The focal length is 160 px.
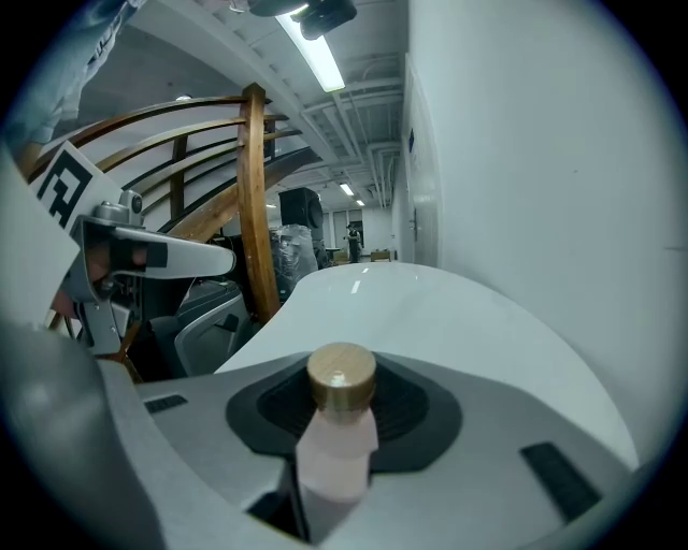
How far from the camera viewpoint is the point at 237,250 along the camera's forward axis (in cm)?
128.3

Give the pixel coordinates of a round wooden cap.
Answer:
(342, 376)

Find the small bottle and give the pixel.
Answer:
(335, 446)

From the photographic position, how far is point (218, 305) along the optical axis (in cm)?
68.2

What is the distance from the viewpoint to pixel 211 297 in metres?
0.652

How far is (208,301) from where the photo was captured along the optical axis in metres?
0.637

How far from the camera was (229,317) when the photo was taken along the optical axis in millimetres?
723

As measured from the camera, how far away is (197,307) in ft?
1.920

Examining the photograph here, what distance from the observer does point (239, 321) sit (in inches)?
30.37
